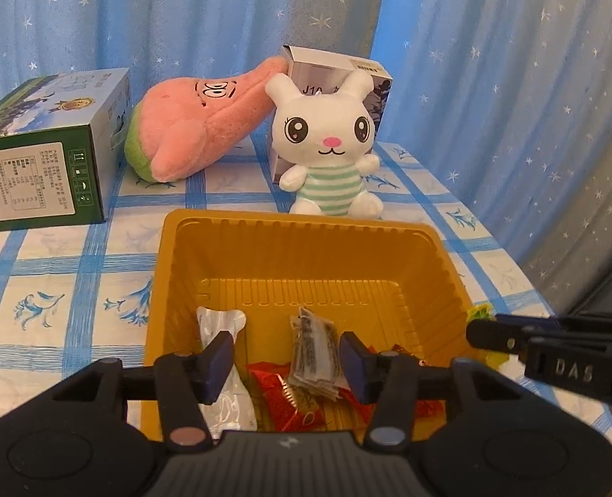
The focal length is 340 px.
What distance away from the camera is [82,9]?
16.93 inches

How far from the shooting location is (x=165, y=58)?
0.554m

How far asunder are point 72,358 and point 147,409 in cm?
12.7

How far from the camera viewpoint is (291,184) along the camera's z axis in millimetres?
396

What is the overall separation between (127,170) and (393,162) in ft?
1.551

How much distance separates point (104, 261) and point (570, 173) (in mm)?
1116

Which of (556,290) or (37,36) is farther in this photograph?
(556,290)

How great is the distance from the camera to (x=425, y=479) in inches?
1.87

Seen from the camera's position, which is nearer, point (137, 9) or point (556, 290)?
point (137, 9)

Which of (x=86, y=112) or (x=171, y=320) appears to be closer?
(x=171, y=320)

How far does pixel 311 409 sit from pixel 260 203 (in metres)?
0.288

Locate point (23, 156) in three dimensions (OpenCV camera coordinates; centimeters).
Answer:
(-30.3, -10.3, 26.5)

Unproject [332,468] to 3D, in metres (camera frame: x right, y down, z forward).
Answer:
(0.005, 0.039, 0.051)

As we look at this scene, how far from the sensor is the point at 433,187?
58.8cm

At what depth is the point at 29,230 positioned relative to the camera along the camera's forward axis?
0.318m

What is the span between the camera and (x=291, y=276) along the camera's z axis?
35.0 cm

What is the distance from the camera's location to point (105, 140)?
0.346 metres

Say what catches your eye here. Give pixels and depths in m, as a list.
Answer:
- grey box (343, 68): 0.386 m
- pink plush (201, 123): 0.391 m
- white bunny plush (329, 145): 0.370 m
- green carton (36, 150): 0.268 m
- white packet (231, 409): 0.213 m
- orange tray (297, 246): 0.331 m
